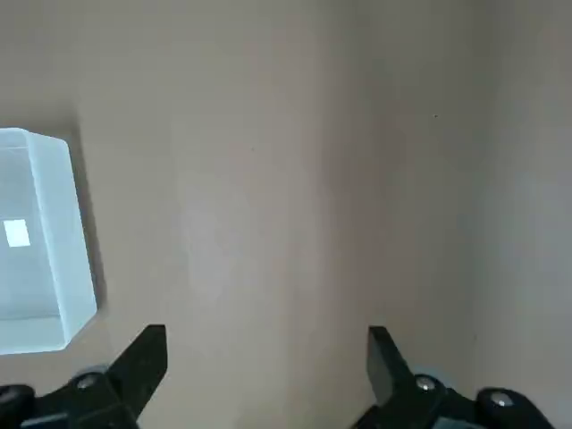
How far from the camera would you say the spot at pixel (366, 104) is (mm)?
554 mm

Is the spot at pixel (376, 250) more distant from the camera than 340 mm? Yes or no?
yes

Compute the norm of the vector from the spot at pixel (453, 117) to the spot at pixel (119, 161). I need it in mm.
549 mm

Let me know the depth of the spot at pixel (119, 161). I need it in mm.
567 mm

